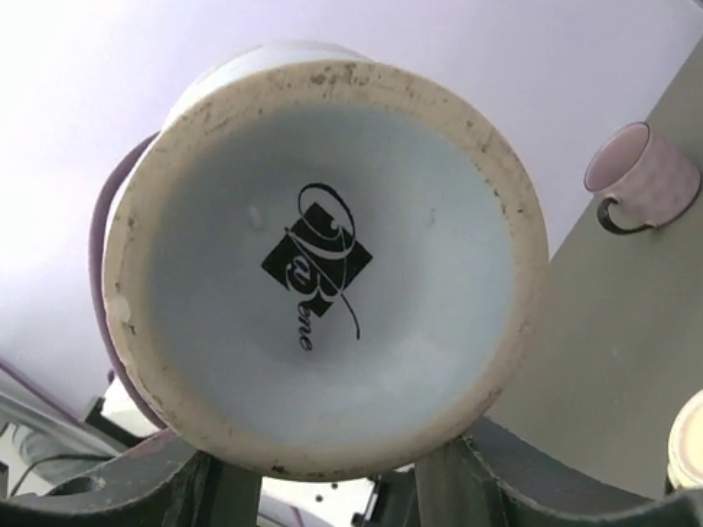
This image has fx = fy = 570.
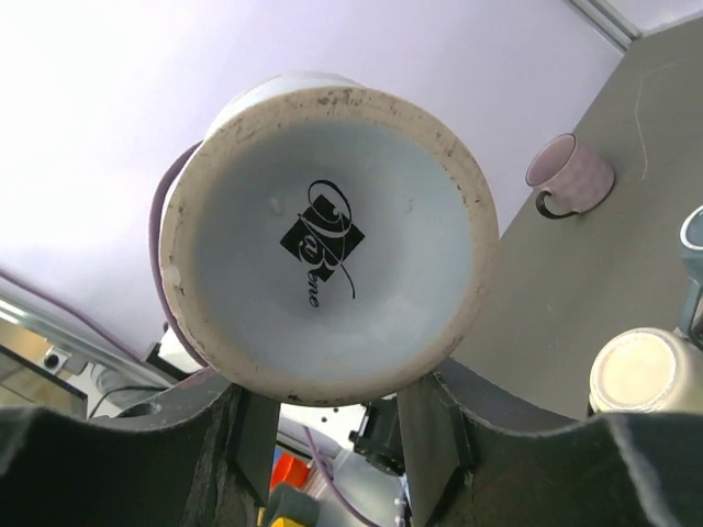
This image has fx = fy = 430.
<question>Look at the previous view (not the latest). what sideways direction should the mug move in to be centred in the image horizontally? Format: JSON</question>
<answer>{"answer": "left"}</answer>
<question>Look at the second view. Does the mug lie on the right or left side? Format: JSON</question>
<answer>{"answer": "right"}</answer>
